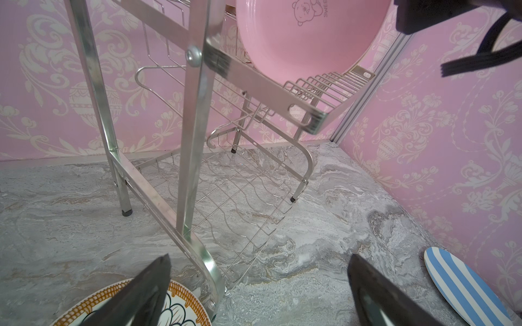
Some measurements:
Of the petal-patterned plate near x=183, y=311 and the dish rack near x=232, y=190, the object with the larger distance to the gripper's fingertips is the dish rack.
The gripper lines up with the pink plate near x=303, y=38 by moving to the right.
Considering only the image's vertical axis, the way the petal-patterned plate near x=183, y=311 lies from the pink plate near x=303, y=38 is down.
